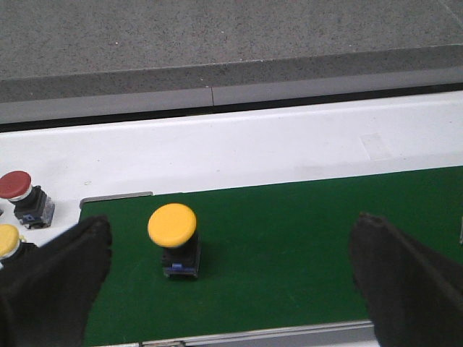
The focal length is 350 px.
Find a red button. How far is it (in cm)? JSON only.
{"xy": [15, 183], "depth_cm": 39.6}
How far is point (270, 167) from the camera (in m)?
0.49
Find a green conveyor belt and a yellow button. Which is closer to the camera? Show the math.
Green conveyor belt: at (275, 267), depth ≈ 32.9 cm
Yellow button: at (172, 222), depth ≈ 28.8 cm
Depths: 28.8 < 32.9
Closer to the camera: yellow button
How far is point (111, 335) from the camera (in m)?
0.30
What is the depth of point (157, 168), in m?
0.50
